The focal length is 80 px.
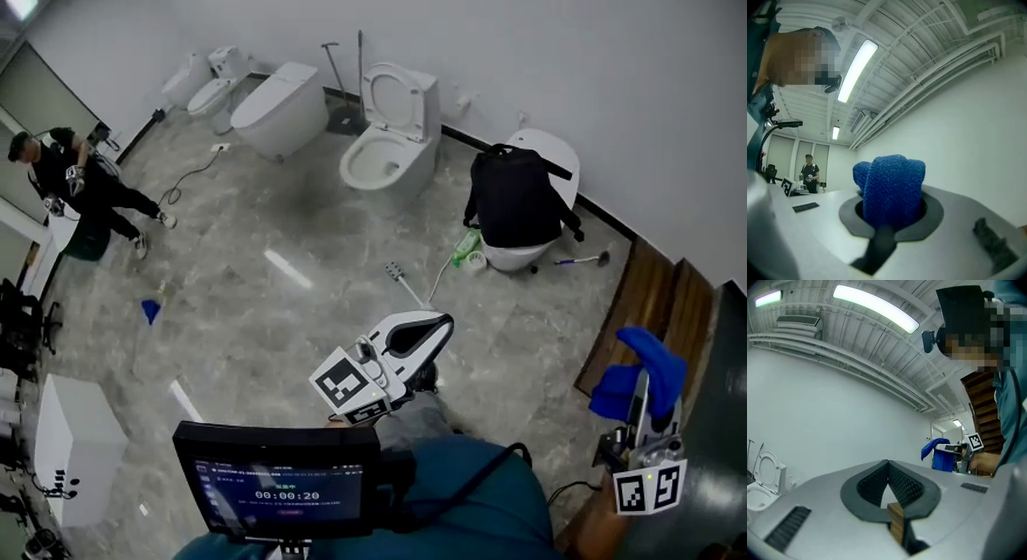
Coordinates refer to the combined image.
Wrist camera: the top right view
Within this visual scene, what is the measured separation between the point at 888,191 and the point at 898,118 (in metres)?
1.976

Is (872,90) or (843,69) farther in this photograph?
(872,90)

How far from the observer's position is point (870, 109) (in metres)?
2.157

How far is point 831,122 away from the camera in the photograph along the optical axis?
260.0 cm

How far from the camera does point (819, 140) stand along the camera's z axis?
3791 mm

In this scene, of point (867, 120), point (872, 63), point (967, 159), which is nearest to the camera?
point (967, 159)

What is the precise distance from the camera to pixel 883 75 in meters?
1.278

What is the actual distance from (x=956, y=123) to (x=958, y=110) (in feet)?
0.667

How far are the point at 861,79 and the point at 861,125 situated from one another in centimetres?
137.2

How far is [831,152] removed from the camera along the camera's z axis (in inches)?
152.84

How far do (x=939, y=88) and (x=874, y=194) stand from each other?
5.789 ft

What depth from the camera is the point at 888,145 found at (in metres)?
2.228

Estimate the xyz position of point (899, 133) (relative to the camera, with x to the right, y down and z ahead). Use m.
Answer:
(0.293, -0.150, 1.945)

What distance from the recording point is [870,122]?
229.6cm

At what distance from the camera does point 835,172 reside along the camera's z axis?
11.833 ft

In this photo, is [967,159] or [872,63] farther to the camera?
[872,63]

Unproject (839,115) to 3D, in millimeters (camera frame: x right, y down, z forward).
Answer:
(-1478, -742, 2308)
